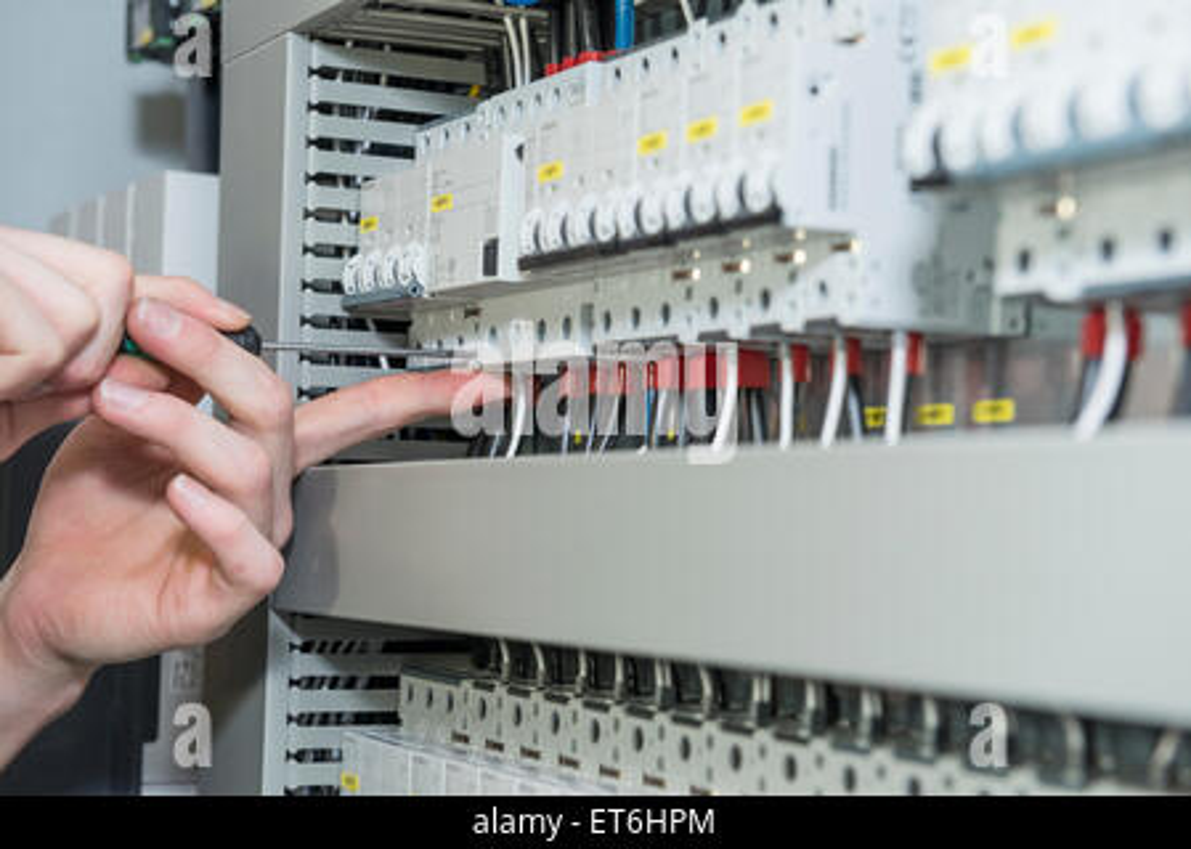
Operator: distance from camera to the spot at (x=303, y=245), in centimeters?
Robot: approximately 124.3 centimeters
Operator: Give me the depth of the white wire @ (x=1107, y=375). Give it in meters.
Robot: approximately 0.847 meters
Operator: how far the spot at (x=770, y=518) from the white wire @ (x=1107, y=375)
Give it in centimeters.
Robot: approximately 12.8 centimeters
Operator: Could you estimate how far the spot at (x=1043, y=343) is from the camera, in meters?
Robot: approximately 0.949 meters
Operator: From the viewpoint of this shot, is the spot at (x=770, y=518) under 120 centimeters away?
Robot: yes
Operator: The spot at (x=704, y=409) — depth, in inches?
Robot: approximately 41.6 inches
